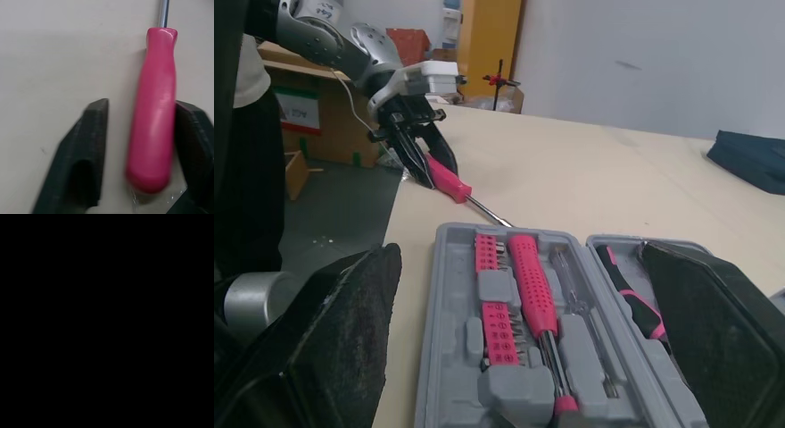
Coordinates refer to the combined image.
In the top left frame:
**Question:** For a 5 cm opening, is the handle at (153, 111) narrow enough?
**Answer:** Yes

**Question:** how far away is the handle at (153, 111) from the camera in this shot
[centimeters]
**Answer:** 8.3

